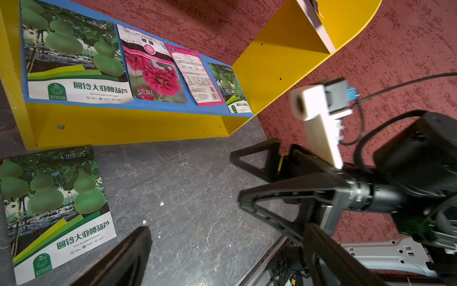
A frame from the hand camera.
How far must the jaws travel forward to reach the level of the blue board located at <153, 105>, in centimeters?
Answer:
around 23.3 centimeters
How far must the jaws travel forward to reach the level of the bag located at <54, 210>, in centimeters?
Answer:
around 12.3 centimeters
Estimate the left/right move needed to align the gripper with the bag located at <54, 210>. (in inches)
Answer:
left: 11.0 inches
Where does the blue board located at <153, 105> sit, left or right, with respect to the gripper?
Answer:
left
